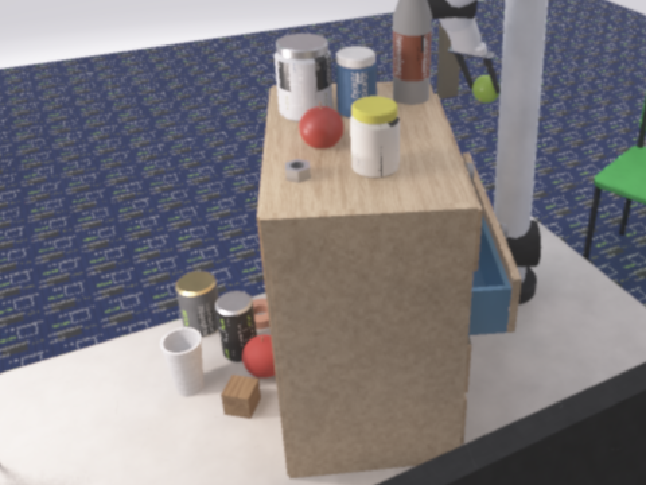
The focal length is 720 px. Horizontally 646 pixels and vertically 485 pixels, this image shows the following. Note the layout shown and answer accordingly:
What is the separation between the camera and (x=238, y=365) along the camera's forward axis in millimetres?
1370

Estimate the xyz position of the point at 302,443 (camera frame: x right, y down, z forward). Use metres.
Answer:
(-0.030, 0.303, 1.112)

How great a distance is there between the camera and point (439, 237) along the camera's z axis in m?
0.90

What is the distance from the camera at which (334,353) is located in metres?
1.01

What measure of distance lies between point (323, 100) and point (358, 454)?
0.55 metres

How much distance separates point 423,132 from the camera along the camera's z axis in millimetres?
1060

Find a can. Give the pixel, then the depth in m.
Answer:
[198,302], 1.387 m

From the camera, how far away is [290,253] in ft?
2.99

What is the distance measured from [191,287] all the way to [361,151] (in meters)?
0.58

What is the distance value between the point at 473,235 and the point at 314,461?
0.46 metres

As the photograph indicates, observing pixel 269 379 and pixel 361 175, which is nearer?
pixel 361 175

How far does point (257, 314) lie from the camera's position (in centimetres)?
148.6

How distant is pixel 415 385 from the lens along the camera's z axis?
3.453 feet

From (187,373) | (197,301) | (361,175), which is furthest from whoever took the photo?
(197,301)

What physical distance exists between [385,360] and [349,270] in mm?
169

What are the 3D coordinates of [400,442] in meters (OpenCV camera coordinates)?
(0.120, 0.309, 1.121)

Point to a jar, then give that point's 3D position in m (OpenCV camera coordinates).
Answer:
(303, 74), at (-0.029, -0.245, 1.052)

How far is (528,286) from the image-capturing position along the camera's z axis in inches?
57.06

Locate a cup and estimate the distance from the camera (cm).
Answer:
[185,363], 125.9 cm
